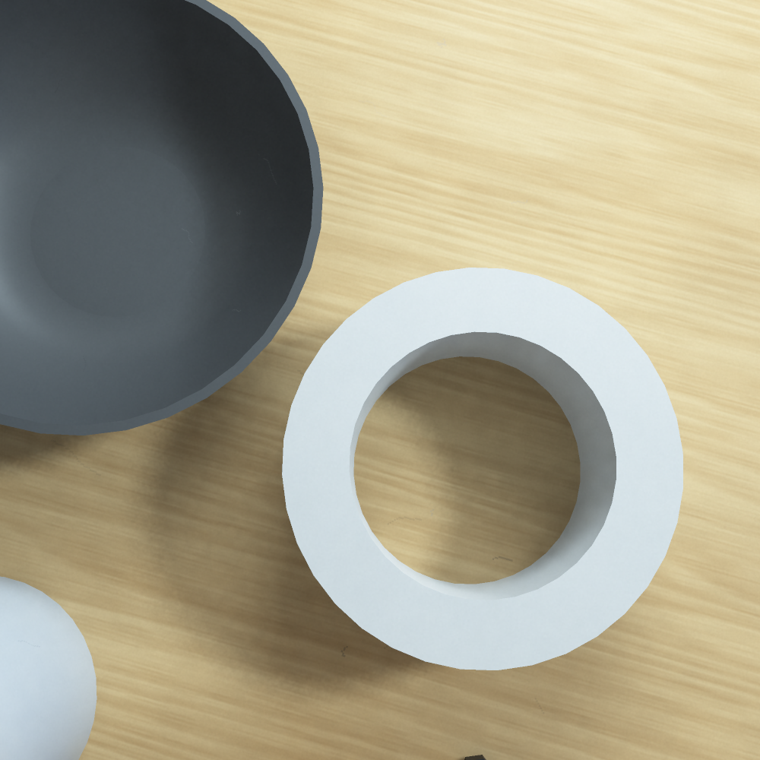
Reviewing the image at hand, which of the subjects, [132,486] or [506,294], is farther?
[132,486]

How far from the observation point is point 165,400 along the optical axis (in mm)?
284

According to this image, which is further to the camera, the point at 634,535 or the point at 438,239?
the point at 438,239

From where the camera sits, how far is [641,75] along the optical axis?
33.1 cm

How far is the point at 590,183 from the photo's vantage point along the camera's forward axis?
0.326 meters

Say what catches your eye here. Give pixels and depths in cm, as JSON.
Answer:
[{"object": "bowl", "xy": [143, 208], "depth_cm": 32.1}]

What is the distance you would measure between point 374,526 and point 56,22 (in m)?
0.193

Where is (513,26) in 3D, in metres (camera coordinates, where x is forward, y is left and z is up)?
(0.333, -0.047, 0.126)

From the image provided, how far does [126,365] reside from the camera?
307mm

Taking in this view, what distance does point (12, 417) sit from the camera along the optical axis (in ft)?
0.900

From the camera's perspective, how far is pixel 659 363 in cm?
31.8

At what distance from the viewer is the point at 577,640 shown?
0.853 feet

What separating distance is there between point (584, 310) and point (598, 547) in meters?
0.068

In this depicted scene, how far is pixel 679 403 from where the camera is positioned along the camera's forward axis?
0.317 meters

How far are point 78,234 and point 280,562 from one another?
13.1 cm

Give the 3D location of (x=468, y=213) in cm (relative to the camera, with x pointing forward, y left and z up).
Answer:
(32.5, -3.1, 5.8)

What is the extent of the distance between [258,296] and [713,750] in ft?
0.680

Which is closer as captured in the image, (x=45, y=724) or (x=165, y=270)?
(x=45, y=724)
